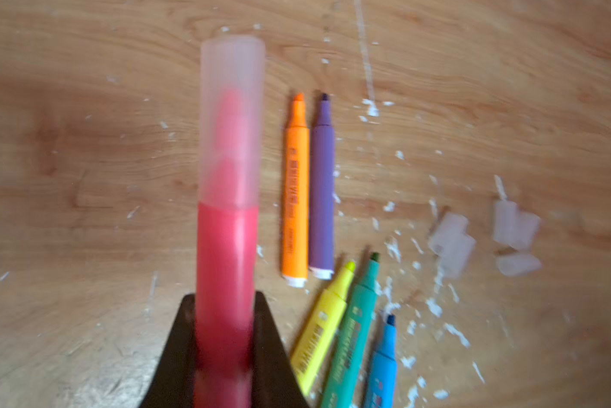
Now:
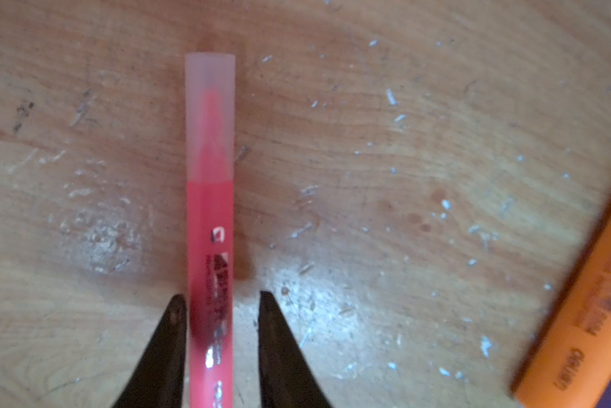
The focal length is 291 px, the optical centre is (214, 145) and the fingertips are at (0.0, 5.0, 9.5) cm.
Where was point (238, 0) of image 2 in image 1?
[64, 89]
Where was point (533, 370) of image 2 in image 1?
[284, 253]
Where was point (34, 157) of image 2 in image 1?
out of view
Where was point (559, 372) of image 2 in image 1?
[288, 245]
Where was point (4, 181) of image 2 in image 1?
out of view
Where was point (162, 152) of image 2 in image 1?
[28, 185]
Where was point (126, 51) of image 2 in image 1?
out of view
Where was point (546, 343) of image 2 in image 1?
[284, 235]
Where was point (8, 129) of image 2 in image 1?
out of view
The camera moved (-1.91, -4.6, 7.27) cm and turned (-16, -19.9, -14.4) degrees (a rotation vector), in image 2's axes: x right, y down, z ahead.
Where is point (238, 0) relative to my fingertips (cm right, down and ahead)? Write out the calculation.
In image 1: (64, 89)
Lens distortion: small
With the camera's turn undone = (64, 89) rotated by (16, 19.9, 14.4) degrees = (195, -16)
Shift in x = 195 - 238 = -43 px
Pixels from centre = 195 - 214 = -19 px
Depth = (focal length * move right - pixels from centre * move ahead) / shift = (291 * (-1.91) - (-19) * 7.27) / (-43) = (-555.81 - (-138.13)) / (-43) = -417.68 / (-43) = 9.7 cm
Right of the camera ~ 0.8 cm
Down from the camera ~ -4.5 cm
Offset = (right, down, depth) - fingertips = (0.8, -4.5, 9.7) - (0.0, 5.0, 9.5) = (0.8, -9.5, 0.2) cm
Is that point where the fingertips would close? no
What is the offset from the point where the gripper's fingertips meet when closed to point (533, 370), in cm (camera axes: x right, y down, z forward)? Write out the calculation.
In image 1: (284, 253)
Lens distortion: small
With the camera's turn undone = (284, 253) rotated by (16, 19.9, 14.4) degrees = (372, 204)
Shift in y = 204 - 370 = -166 px
Pixels from centre = 204 - 145 = 59 px
Depth = (focal length * move down - pixels from centre * move ahead) / shift = (291 * (-4.6) - 59 * 7.27) / (-166) = (-1338.6 - 428.93) / (-166) = -1767.53 / (-166) = 10.6 cm
Right of the camera ~ 11.7 cm
Down from the camera ~ 7.7 cm
Offset = (right, down, depth) - fingertips = (11.7, 7.7, 10.6) - (0.0, 5.0, 9.5) = (11.7, 2.7, 1.1) cm
Is that point where the fingertips would close? no
